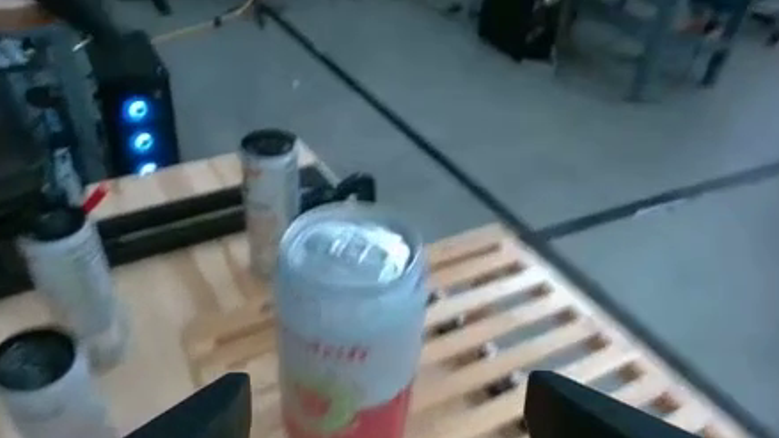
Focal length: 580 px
Operator: Scanning the camera image from right to left, does the dark lid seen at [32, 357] show up earlier than the gripper?
Robot: No
Operator: If the photo were flipped horizontally, which side would the dark lid be on, right or left?
Robot: Right
